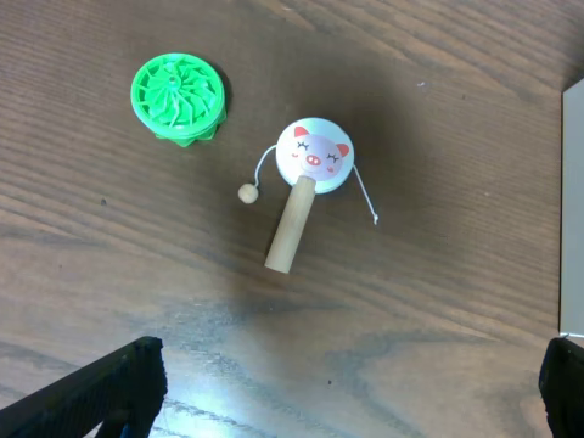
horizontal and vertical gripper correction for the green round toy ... 97 millimeters left, 39 millimeters up
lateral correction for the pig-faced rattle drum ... 20 millimeters left
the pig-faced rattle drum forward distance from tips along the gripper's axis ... 173 millimeters
